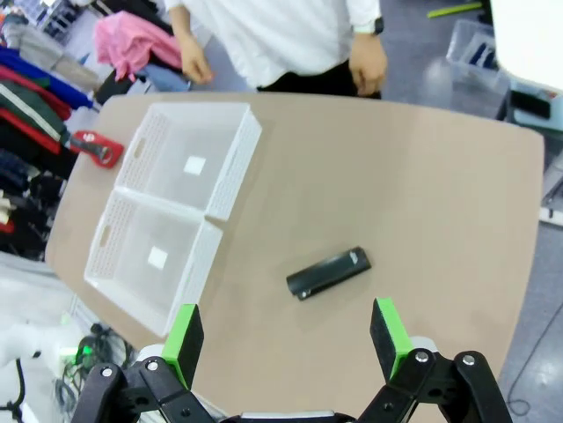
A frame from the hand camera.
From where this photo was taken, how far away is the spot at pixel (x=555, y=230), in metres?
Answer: 1.018 metres
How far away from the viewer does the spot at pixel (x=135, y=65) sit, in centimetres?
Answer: 184.5 centimetres
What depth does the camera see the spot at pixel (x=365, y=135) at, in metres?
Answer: 0.509 metres
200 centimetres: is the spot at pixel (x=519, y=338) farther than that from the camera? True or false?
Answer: false
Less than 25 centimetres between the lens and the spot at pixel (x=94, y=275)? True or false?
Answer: false
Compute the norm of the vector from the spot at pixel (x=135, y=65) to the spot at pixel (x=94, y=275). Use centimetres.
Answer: 178.7 centimetres
